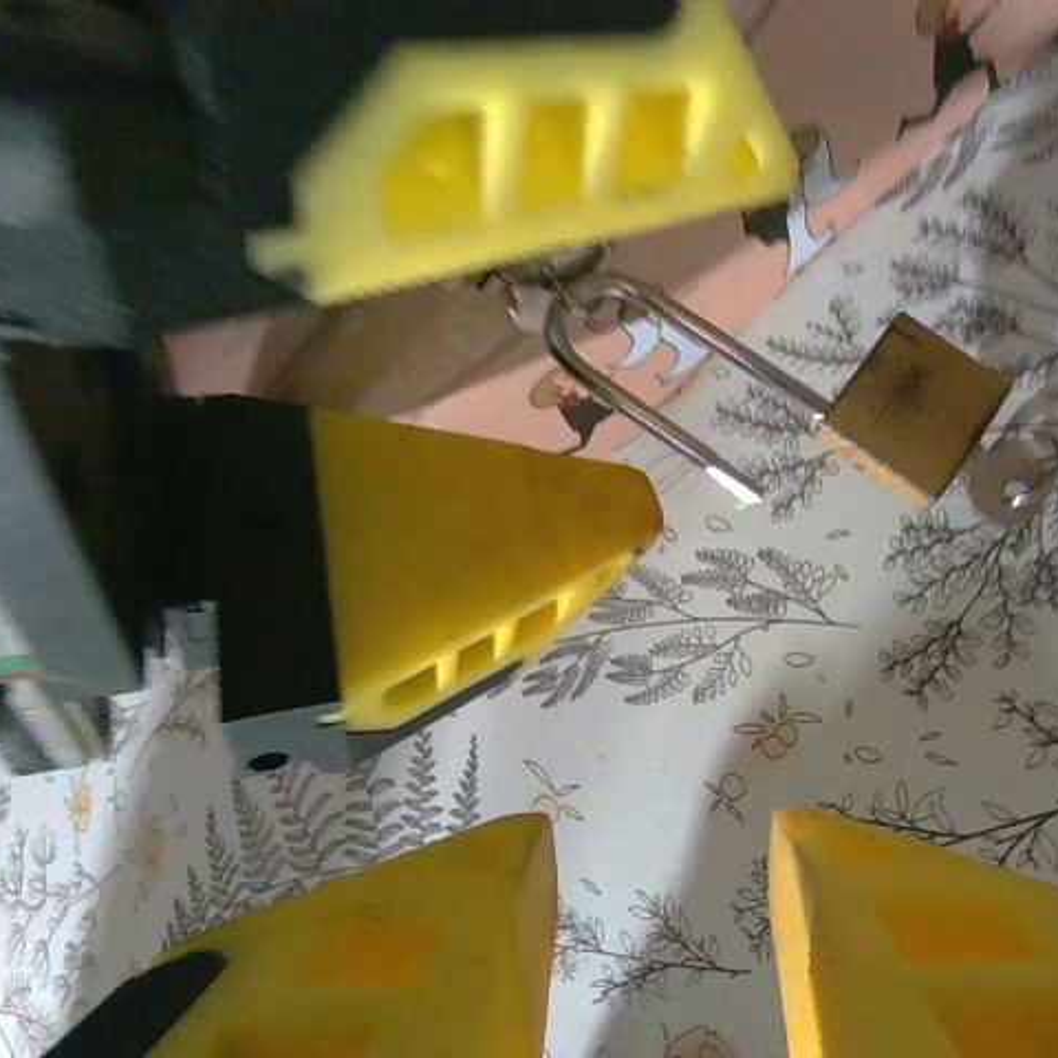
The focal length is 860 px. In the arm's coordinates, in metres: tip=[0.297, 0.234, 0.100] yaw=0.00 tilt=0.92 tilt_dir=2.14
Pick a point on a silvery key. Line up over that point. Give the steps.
Silvery key: pixel (1012, 470)
Where the gripper would land: (923, 825)
Gap right in the image ≈ 0.025 m
Gap up in the image ≈ 0.064 m
Image right, in the arm's axes = (cos(yaw), sin(yaw)) = (cos(0.00), sin(0.00)) = (1.000, 0.000)
Image up, in the arm's axes = (-sin(yaw), cos(yaw)) = (0.000, 1.000)
Move = gap right × image right + gap up × image up = 0.025 × (1.000, 0.000) + 0.064 × (0.000, 1.000) = (0.025, 0.064) m
New position = tip + move = (0.297, 0.234) + (0.025, 0.064) = (0.322, 0.298) m
Distance to move = √(0.025² + 0.064²) = 0.069 m
Already lined up (within 0.02 m)? 0.069 ≥ 0.02, so no
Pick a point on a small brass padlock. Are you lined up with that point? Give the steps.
Small brass padlock: pixel (922, 404)
Where the gripper would land: (923, 825)
Gap right in the image ≈ 0.018 m
Gap up in the image ≈ 0.068 m
Image right, in the arm's axes = (cos(yaw), sin(yaw)) = (cos(0.00), sin(0.00)) = (1.000, 0.000)
Image up, in the arm's axes = (-sin(yaw), cos(yaw)) = (0.000, 1.000)
Move = gap right × image right + gap up × image up = 0.018 × (1.000, 0.000) + 0.068 × (0.000, 1.000) = (0.018, 0.068) m
New position = tip + move = (0.297, 0.234) + (0.018, 0.068) = (0.315, 0.302) m
Distance to move = √(0.018² + 0.068²) = 0.070 m
Lined up (within 0.02 m)? 0.070 ≥ 0.02, so no
